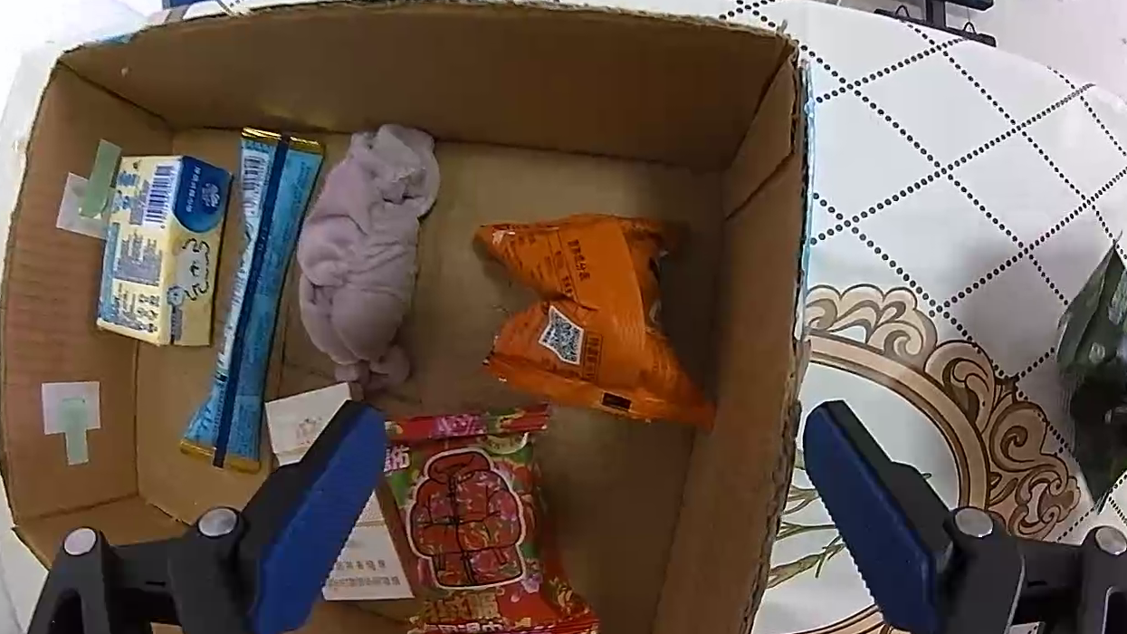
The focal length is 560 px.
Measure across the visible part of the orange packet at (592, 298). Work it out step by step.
Real size ~ 6.7 cm
Edges: (585, 214), (602, 409)
Apparent size = sqrt((602 - 585)**2 + (409 - 214)**2) = 196 px
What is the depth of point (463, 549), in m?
0.193
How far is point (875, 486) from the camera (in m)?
0.081
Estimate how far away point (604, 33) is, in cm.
14.3
